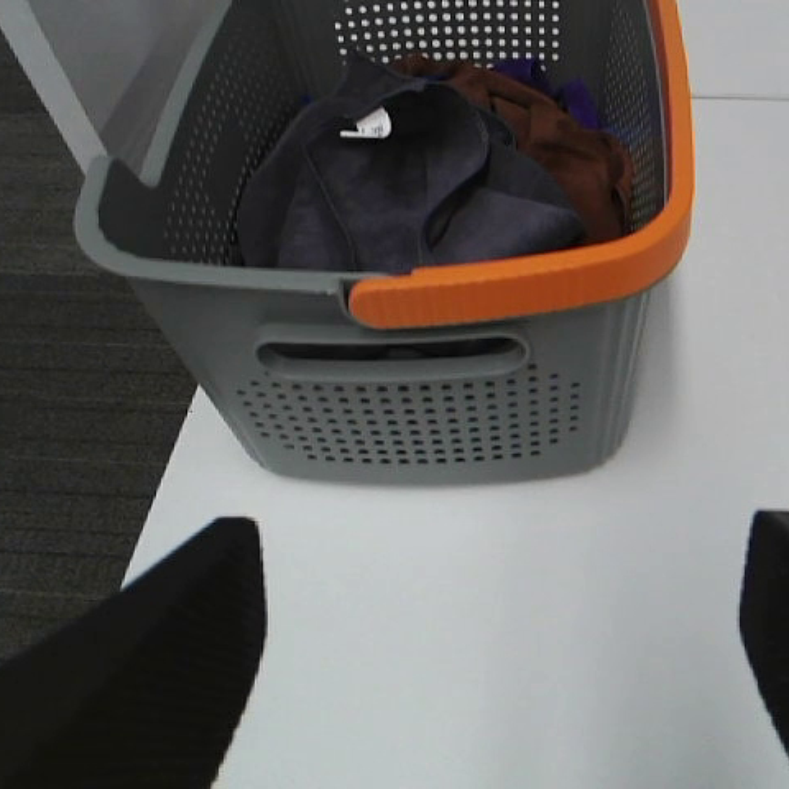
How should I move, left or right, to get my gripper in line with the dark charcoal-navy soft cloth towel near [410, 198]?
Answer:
left
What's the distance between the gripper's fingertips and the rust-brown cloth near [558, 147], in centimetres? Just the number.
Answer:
44.3
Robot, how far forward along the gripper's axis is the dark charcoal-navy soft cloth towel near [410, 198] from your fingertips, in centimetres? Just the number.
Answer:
42.7
